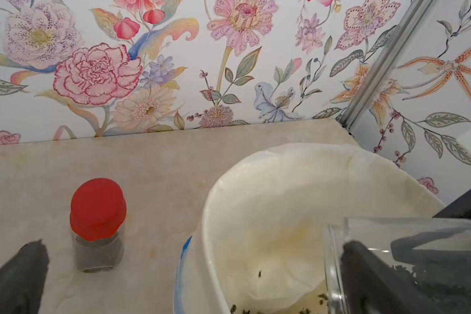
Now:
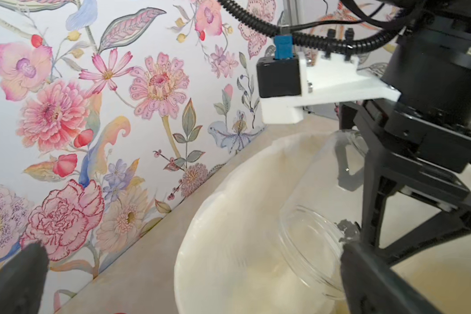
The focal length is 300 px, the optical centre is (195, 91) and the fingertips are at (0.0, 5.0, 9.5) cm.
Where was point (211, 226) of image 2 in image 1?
[252, 177]
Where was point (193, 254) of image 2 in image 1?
[227, 189]
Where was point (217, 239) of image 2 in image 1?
[248, 190]
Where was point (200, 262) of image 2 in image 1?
[226, 198]
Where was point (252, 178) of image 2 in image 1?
[307, 162]
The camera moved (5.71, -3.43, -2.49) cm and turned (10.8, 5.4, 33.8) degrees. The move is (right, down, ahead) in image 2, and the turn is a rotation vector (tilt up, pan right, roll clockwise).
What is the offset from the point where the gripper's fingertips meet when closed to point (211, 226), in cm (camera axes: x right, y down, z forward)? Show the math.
Match in image 1: (252, 177)
Lens distortion: small
Corrected for the turn = (252, 177) rotated by (-10.8, -5.4, -33.8) degrees = (283, 195)
Disparity in x = 283 - 211 = 72 px
Pixels from centre = 283 - 195 = 88 px
Depth = (focal length * move right - pixels from centre * move ahead) / disparity = (300 * 5.71 - 88 * (-2.49)) / 72 = (1713 - (-219.12)) / 72 = 1932.12 / 72 = 26.8 cm
Right of the camera ≈ 1.4 cm
Down from the camera ≈ 11.3 cm
Offset = (right, down, depth) - fingertips = (1.4, 11.3, 26.8) - (0.0, 5.0, 9.5) = (1.4, 6.3, 17.3) cm
Would closing now pinch that exact spot? no
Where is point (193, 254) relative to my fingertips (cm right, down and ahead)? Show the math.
Match in image 1: (227, 189)
Lens distortion: small
Corrected for the turn = (227, 189) rotated by (-10.8, -5.4, -33.8) degrees = (270, 222)
Disparity in x = 270 - 193 = 77 px
Pixels from centre = 270 - 195 = 75 px
Depth = (focal length * move right - pixels from centre * move ahead) / disparity = (300 * 5.71 - 75 * (-2.49)) / 77 = (1713 - (-186.75)) / 77 = 1899.75 / 77 = 24.7 cm
Right of the camera ≈ -0.2 cm
Down from the camera ≈ 12.6 cm
Offset = (right, down, depth) - fingertips = (-0.2, 12.6, 24.7) - (0.0, 5.0, 9.5) = (-0.2, 7.6, 15.2) cm
Would closing now pinch that exact spot? no
